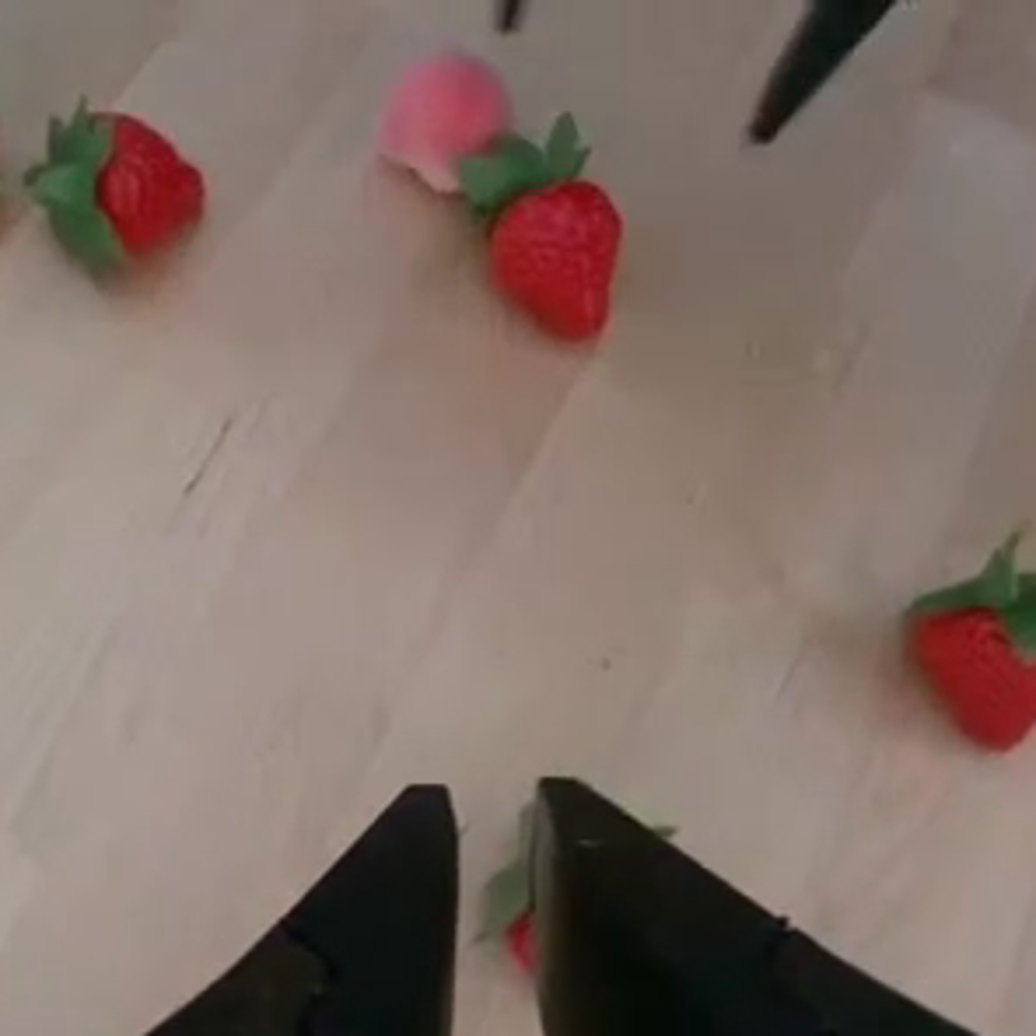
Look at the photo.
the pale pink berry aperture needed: 3.2cm
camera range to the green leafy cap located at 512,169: 27.3cm
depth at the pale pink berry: 27.8cm
